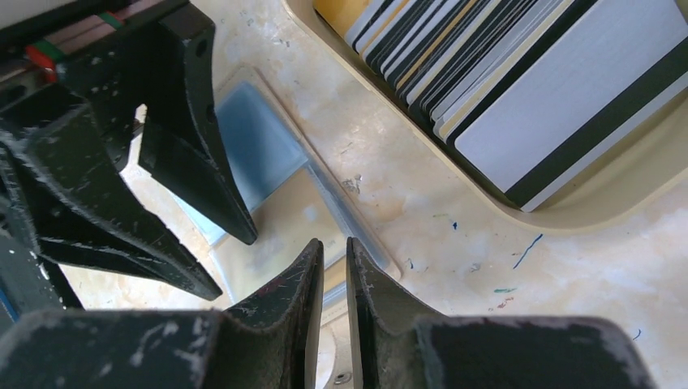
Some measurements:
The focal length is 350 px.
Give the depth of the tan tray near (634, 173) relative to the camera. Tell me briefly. 14.4cm from the camera.
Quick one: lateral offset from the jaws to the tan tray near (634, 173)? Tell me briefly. Maybe 12.4cm to the right.
